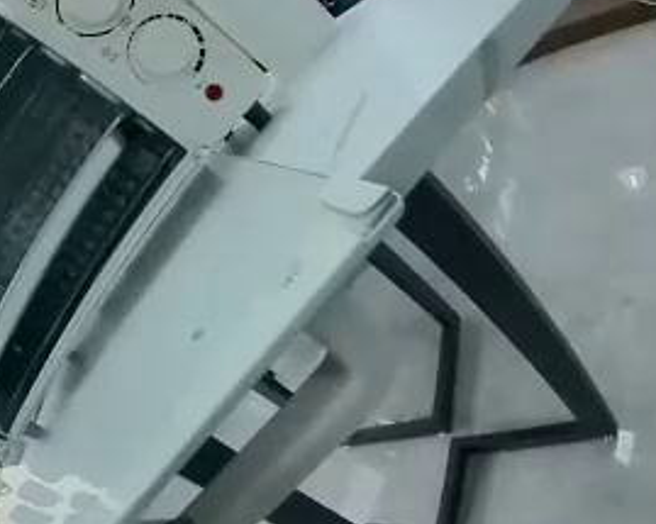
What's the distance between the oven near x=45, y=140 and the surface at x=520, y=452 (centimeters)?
87.0

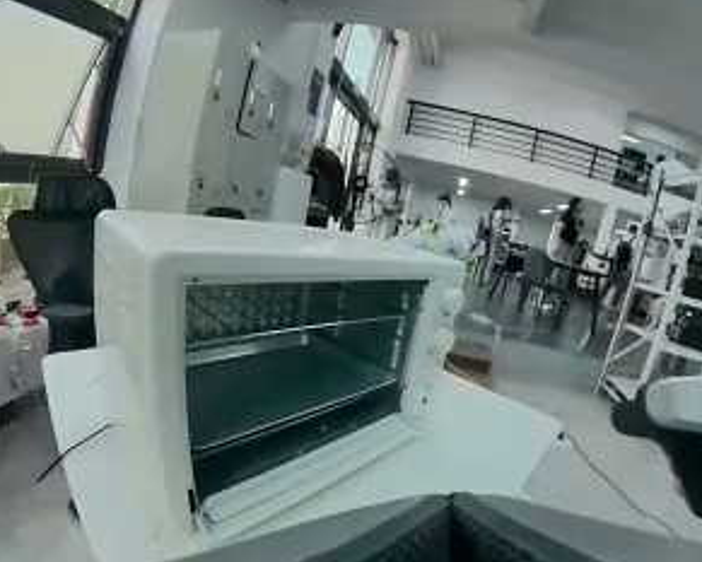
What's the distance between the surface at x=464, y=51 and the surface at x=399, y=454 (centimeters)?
534.4

